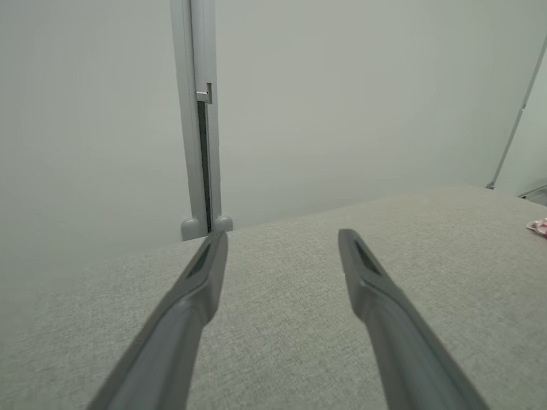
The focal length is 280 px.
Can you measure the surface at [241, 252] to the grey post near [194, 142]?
Around 346 millimetres.
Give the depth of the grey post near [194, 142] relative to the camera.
Around 553 millimetres.
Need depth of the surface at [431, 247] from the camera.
Around 280 millimetres.
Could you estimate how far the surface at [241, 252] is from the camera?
Around 274 millimetres.
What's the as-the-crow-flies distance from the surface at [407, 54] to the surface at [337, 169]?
Around 316 millimetres.
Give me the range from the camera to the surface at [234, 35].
Around 493 millimetres.
